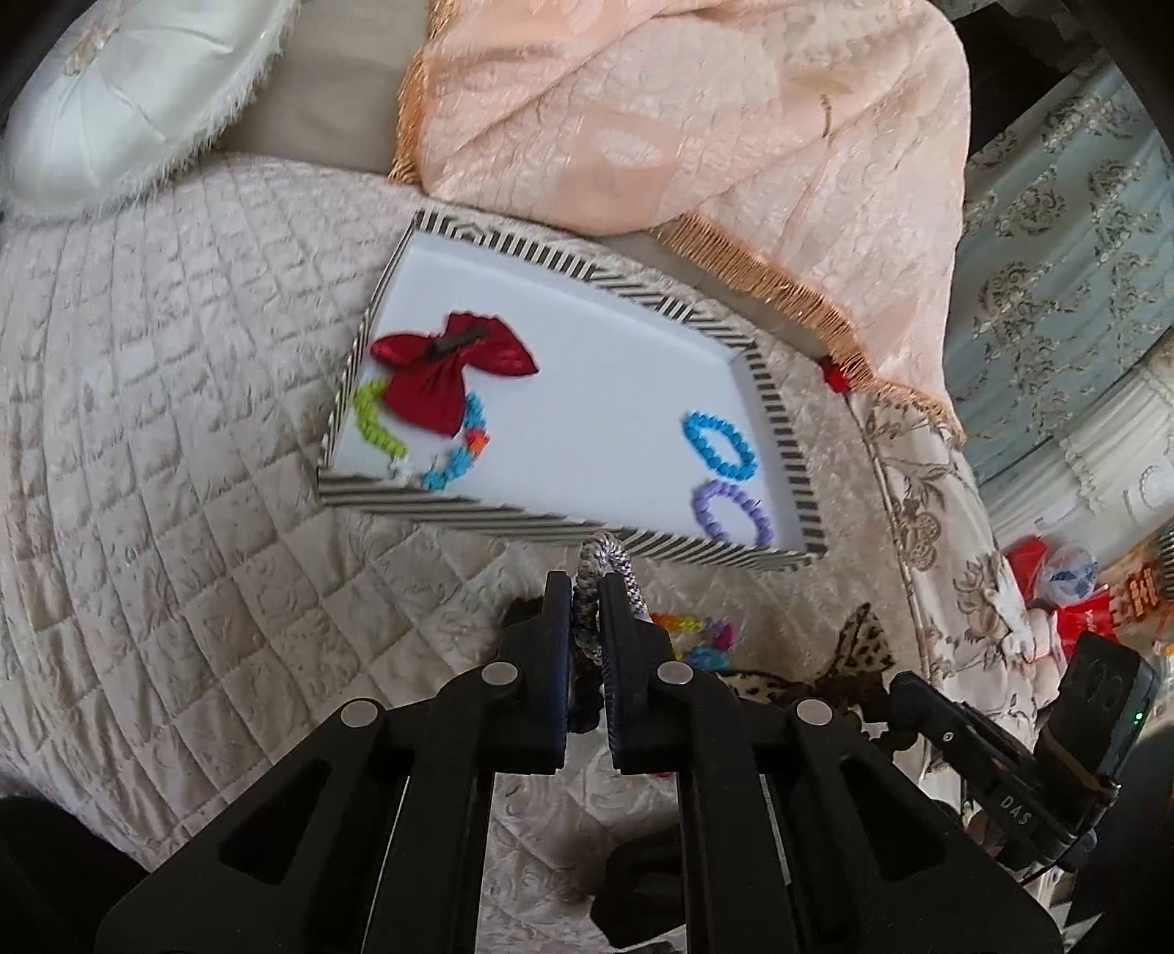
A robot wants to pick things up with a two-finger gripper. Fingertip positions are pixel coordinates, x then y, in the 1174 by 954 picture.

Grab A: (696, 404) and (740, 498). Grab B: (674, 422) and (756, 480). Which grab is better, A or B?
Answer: B

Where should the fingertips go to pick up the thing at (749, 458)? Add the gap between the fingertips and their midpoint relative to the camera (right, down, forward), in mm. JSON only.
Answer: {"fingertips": [[679, 413], [753, 483]], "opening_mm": 84, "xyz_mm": [108, -26, 349]}

